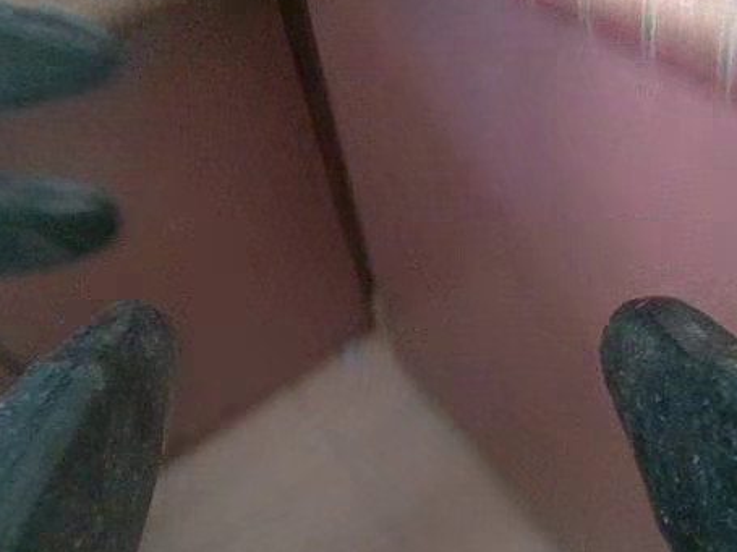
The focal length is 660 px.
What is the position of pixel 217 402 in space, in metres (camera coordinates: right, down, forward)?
(-0.197, 0.164, 0.843)

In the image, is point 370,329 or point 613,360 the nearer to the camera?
point 613,360

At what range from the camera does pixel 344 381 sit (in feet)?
3.004

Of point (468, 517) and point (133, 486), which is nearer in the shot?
point (133, 486)

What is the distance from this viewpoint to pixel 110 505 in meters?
0.072

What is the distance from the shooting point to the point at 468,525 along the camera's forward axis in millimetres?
790

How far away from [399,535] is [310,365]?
25.3 centimetres

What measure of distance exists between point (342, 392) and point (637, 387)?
2.729 ft

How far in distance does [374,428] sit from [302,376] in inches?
5.05

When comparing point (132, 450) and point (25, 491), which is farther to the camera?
point (132, 450)

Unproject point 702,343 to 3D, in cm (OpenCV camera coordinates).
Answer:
(4.0, 0.8, 7.9)

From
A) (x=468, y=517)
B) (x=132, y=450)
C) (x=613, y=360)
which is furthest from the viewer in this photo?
(x=468, y=517)

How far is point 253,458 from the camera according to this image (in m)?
0.872

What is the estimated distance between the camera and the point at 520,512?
0.790 m

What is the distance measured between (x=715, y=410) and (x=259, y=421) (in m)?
0.870

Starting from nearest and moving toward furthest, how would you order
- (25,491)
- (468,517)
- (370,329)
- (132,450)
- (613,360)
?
1. (25,491)
2. (132,450)
3. (613,360)
4. (468,517)
5. (370,329)

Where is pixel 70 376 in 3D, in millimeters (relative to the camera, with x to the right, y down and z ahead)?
(-33, 11, 72)

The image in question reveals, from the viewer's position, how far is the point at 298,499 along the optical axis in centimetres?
83.3

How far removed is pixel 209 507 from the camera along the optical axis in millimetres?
843

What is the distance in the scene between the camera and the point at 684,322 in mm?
86

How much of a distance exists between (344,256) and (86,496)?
0.736 metres

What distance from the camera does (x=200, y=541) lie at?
82.2cm

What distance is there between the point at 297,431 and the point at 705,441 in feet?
2.765
